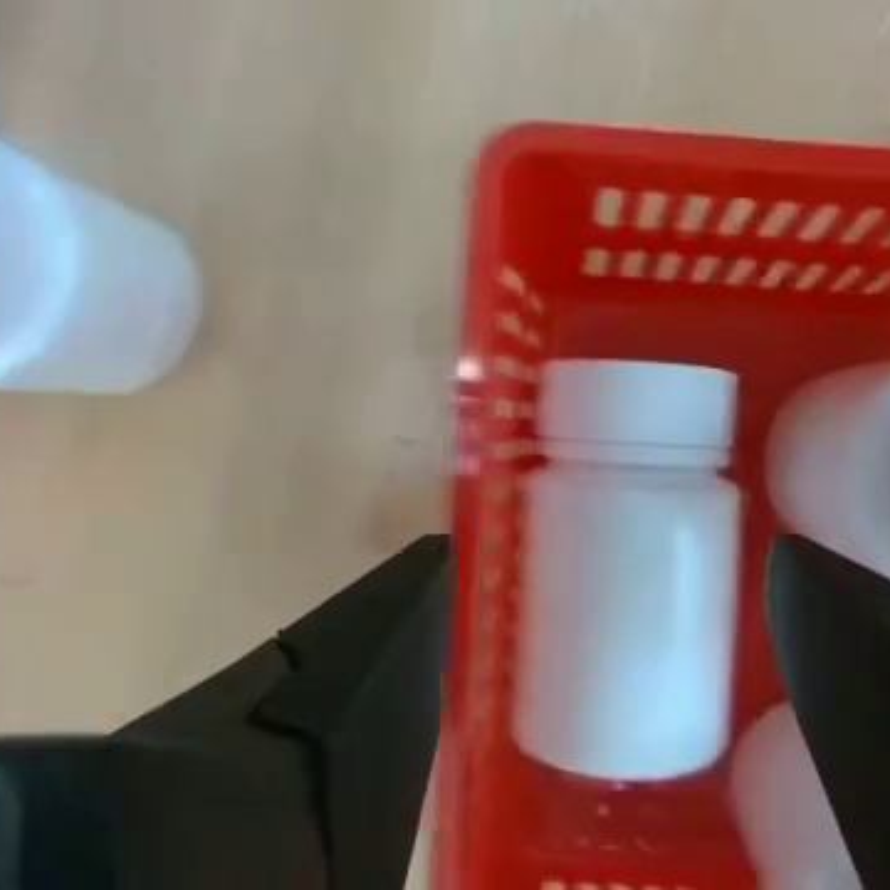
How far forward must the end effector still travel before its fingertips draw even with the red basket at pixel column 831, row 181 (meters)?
roughly 0.025 meters
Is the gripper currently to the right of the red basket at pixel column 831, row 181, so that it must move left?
no
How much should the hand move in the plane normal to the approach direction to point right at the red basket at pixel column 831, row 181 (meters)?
0.029 meters to the right and 0.050 meters up
